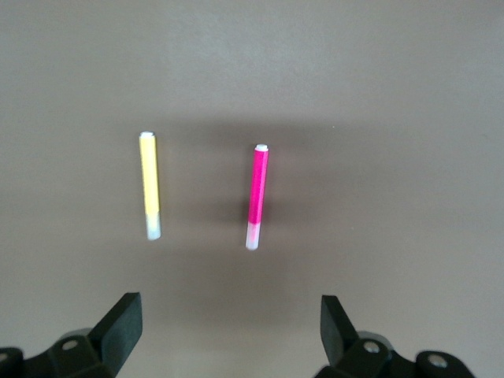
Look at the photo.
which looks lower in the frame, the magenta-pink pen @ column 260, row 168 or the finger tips the finger tips
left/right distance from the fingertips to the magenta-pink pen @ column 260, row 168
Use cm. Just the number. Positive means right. 2.0
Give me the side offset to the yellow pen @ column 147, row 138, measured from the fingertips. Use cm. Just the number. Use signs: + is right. -10.8
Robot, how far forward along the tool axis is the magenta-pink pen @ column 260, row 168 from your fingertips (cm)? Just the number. 19.9
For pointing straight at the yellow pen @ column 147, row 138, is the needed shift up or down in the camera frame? up
